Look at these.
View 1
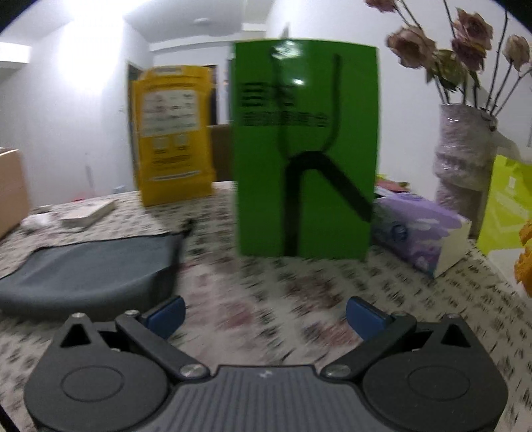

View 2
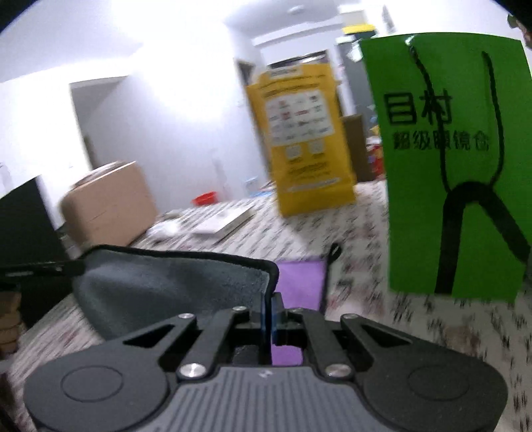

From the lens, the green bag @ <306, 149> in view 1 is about 25.7 centimeters away.
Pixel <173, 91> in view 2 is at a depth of 257.6 centimeters.
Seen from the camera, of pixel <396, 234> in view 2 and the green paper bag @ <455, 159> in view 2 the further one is pixel <396, 234> in view 2.
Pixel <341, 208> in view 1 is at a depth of 28.1 centimeters.
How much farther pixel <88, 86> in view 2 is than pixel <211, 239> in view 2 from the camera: 174.0 centimeters.
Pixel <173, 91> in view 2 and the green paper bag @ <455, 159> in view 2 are 331.0 centimeters apart.
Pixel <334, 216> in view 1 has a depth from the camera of 28.6 centimeters.
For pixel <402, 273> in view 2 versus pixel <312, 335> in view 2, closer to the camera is pixel <312, 335> in view 2.
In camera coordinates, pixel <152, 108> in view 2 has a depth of 274.7 centimeters.
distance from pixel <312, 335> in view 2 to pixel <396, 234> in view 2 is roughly 19.9 centimeters
